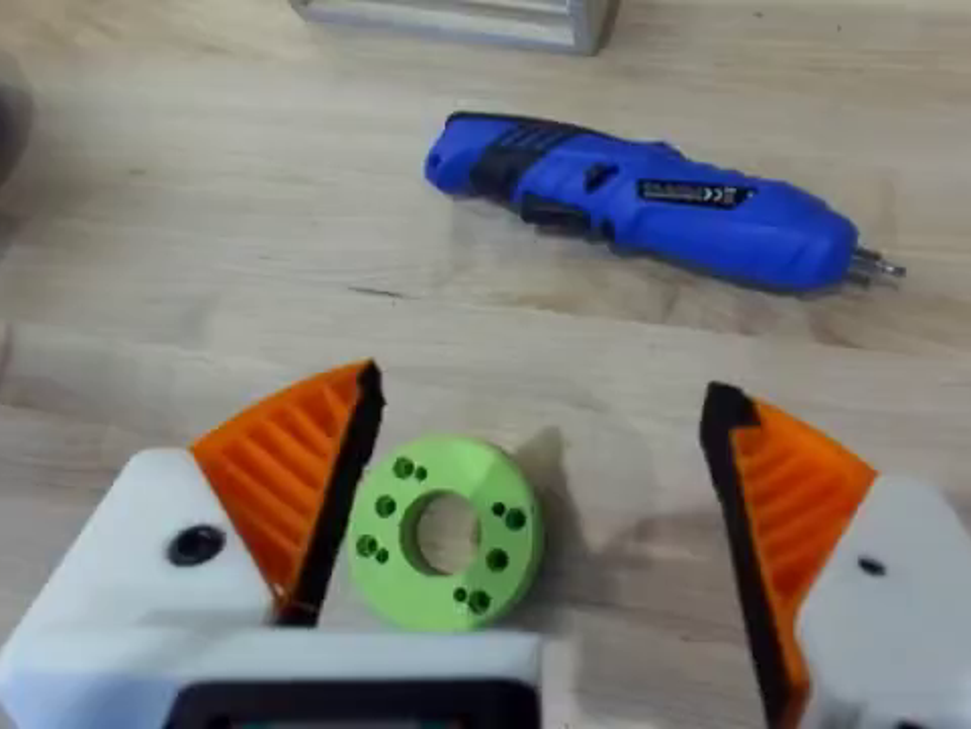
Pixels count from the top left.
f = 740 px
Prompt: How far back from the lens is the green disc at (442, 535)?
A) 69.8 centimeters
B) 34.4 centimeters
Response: B

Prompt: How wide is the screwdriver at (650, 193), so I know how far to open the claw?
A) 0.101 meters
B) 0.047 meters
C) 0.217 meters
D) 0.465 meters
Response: B

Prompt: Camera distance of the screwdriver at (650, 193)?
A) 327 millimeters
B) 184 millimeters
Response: A

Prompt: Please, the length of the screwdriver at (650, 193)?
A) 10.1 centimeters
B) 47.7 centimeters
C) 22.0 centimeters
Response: C

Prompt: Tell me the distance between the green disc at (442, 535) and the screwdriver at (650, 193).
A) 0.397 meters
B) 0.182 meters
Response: B

